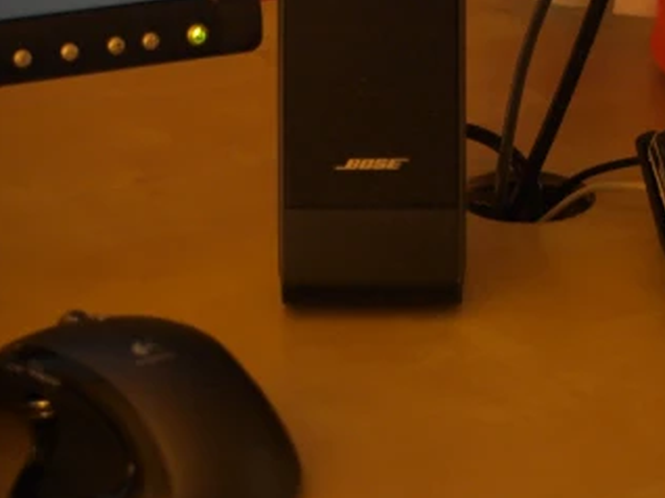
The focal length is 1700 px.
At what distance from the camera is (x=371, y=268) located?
656 millimetres

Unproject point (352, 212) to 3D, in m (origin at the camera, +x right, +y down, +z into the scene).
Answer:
(0.01, -0.01, 0.65)

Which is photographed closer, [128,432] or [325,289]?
[128,432]

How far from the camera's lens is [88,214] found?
74cm

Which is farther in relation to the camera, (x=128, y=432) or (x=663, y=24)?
(x=663, y=24)

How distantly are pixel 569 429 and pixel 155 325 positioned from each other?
148 millimetres

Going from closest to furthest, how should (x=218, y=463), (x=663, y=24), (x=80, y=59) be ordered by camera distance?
(x=218, y=463), (x=80, y=59), (x=663, y=24)

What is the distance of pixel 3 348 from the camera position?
0.59 meters

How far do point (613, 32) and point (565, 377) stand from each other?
14.7 inches

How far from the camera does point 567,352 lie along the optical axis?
642 mm

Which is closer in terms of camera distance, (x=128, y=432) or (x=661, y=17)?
(x=128, y=432)

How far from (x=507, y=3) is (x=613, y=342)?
397mm

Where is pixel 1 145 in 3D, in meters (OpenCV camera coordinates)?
(-0.16, -0.05, 0.81)

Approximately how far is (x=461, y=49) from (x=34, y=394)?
0.21m

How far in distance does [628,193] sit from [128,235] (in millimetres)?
223

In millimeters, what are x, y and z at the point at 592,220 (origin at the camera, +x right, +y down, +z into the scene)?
(113, -12, 738)

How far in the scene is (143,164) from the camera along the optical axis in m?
0.79

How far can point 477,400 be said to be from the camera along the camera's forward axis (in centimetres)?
61

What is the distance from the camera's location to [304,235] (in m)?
0.65

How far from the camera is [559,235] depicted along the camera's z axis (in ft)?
2.38

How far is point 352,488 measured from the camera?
563mm

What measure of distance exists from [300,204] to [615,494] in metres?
0.17

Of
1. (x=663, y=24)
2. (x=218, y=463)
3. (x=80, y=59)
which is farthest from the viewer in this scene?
(x=663, y=24)
